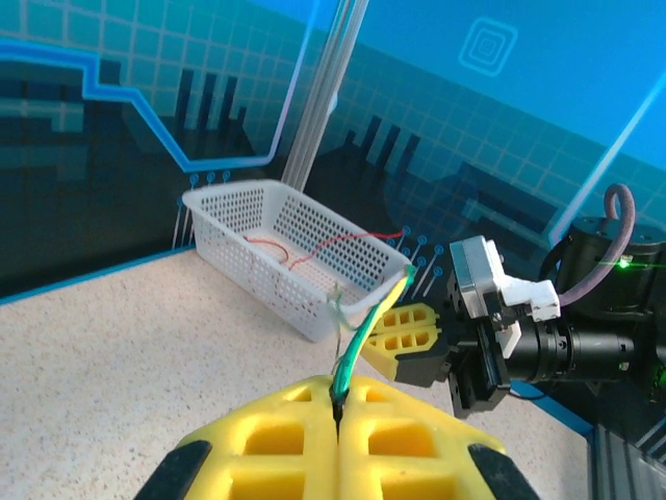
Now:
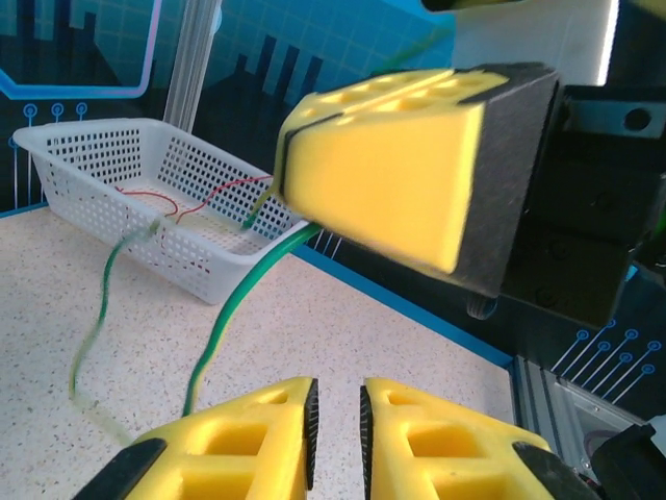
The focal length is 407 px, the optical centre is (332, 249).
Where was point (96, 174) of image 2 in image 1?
[229, 225]
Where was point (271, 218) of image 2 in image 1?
[365, 270]
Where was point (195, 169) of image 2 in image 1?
[304, 223]
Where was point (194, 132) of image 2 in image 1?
[305, 191]
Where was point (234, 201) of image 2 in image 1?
[339, 255]
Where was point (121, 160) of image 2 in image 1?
[248, 214]
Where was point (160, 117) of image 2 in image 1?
[279, 177]
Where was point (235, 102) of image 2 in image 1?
[342, 168]
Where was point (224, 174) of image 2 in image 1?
[328, 229]
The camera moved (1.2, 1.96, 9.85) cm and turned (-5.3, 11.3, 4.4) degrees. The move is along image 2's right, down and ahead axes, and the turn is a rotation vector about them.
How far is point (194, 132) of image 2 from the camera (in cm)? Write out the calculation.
In image 1: (305, 191)
Lens distortion: small
With the camera's turn undone = (305, 191) rotated by (5.3, -11.3, -4.4) degrees = (215, 155)
Shift in y = 155 − 132 = 23 px
Pixels from centre = 155 − 249 = -94 px
Depth = (focal length × move down − pixels from centre × move ahead) / shift = (407 × 1.96 − (-94) × 9.85) / 23 = (797.72 − (-925.9)) / 23 = 1723.62 / 23 = 74.9 cm
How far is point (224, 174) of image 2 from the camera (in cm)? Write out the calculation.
In image 1: (328, 229)
Lens distortion: small
With the camera's turn undone = (328, 229) rotated by (5.3, -11.3, -4.4) degrees = (243, 194)
Shift in y = 194 − 174 = 20 px
Pixels from centre = 194 − 249 = -55 px
Depth = (focal length × move down − pixels from centre × move ahead) / shift = (407 × 1.96 − (-55) × 9.85) / 20 = (797.72 − (-541.75)) / 20 = 1339.47 / 20 = 67.0 cm
